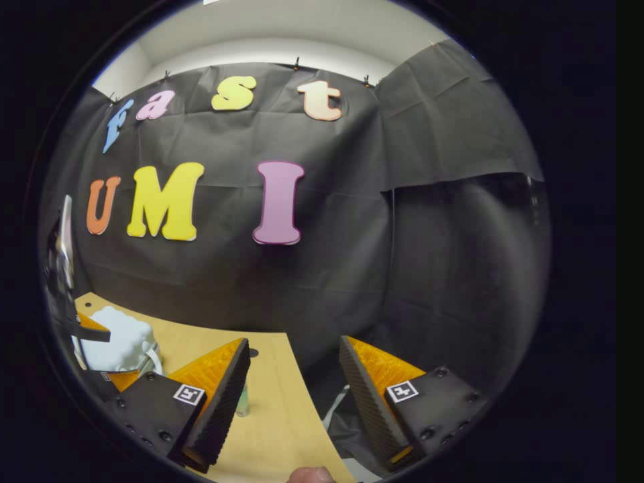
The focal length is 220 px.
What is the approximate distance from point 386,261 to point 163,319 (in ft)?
3.165

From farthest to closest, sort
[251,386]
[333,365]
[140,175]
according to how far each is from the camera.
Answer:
[333,365]
[140,175]
[251,386]

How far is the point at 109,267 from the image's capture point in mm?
540

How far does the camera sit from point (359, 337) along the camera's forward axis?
879 mm

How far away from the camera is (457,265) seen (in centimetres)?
60.8

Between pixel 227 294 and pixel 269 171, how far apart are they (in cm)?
53.2

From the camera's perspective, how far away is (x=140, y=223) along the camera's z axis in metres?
0.613

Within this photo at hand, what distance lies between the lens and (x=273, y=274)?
76.7 centimetres

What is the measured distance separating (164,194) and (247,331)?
0.679m

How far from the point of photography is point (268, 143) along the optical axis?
76.0cm

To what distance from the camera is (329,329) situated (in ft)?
2.742

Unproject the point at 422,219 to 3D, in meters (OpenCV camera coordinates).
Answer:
(0.376, -0.099, 0.764)

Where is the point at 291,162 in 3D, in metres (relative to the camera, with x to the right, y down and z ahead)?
(-0.104, -0.338, 0.775)

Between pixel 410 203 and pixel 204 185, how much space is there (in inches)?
30.75

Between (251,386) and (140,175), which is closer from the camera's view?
(251,386)

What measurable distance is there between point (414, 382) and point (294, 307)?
0.766m

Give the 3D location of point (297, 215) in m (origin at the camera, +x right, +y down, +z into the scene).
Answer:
(-0.085, -0.110, 0.786)

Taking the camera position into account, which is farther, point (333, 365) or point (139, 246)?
point (333, 365)

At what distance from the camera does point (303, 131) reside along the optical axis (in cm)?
79.7

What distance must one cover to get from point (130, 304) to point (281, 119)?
105.1cm

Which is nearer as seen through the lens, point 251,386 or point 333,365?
point 251,386

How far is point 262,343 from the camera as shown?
68.9cm

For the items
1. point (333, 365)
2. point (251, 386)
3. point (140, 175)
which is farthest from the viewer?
point (333, 365)
